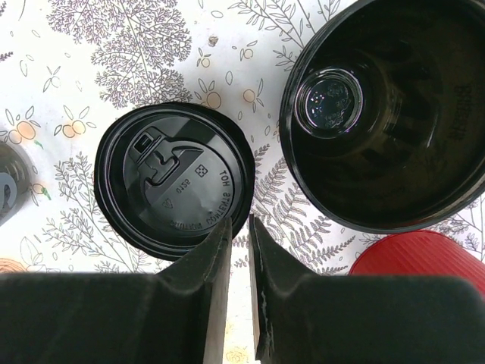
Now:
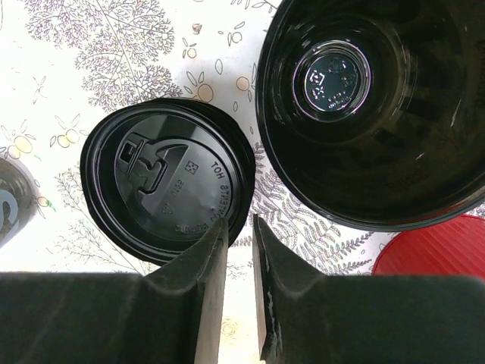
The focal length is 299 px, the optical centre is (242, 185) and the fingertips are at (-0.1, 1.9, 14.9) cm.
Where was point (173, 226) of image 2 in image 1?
[169, 220]
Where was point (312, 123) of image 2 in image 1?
[309, 138]
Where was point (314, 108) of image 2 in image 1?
[312, 124]
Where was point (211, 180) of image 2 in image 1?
[216, 186]
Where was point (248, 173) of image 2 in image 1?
[251, 181]
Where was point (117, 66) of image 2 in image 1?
[132, 66]
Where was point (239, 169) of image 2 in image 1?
[245, 179]
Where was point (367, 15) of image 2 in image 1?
[366, 51]
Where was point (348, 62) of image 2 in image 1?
[345, 88]
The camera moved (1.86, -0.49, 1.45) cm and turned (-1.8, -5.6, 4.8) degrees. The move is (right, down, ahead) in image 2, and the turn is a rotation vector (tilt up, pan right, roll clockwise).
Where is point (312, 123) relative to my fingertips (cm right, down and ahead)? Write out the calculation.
In image 1: (309, 138)
Lens distortion: small
Without the rotation = (309, 138) rotated by (1.8, 5.6, -4.8) degrees = (336, 120)
Shift in x = 336 - 312 = 24 px
Pixels from centre = 336 - 242 = 94 px
Depth = (focal length * move right - pixels from centre * move ahead) / shift = (299 * 1.86 - 94 * 1.45) / 24 = (556.14 - 136.3) / 24 = 419.84 / 24 = 17.5 cm
Right of the camera = (x - centre x) * depth / focal length = (312 - 242) * 17.5 / 299 = 4.1 cm
Down from the camera = (y - centre y) * depth / focal length = (123 - 185) * 17.5 / 299 = -3.6 cm
From the fingertips = (right, down, depth) - fingertips = (4.1, -3.6, 17.5) - (-0.1, 1.9, 14.9) = (4.2, -5.5, 2.6) cm
Between the fingers? no
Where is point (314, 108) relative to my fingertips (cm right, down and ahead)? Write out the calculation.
In image 1: (312, 124)
Lens distortion: small
Without the rotation = (312, 124) rotated by (1.8, 5.6, -4.8) degrees = (338, 105)
Shift in x = 338 - 314 = 24 px
Pixels from centre = 338 - 242 = 96 px
Depth = (focal length * move right - pixels from centre * move ahead) / shift = (299 * 1.86 - 96 * 1.45) / 24 = (556.14 - 139.2) / 24 = 416.94 / 24 = 17.4 cm
Right of the camera = (x - centre x) * depth / focal length = (314 - 242) * 17.4 / 299 = 4.2 cm
Down from the camera = (y - centre y) * depth / focal length = (108 - 185) * 17.4 / 299 = -4.5 cm
From the fingertips = (right, down, depth) - fingertips = (4.2, -4.5, 17.4) - (-0.1, 1.9, 14.9) = (4.3, -6.4, 2.5) cm
Between the fingers? no
